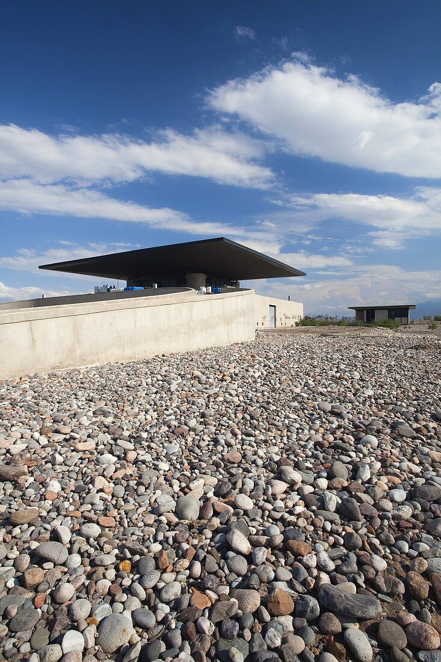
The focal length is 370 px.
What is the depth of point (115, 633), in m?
2.713
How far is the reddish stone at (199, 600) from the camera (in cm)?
298.4
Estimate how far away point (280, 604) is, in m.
2.943
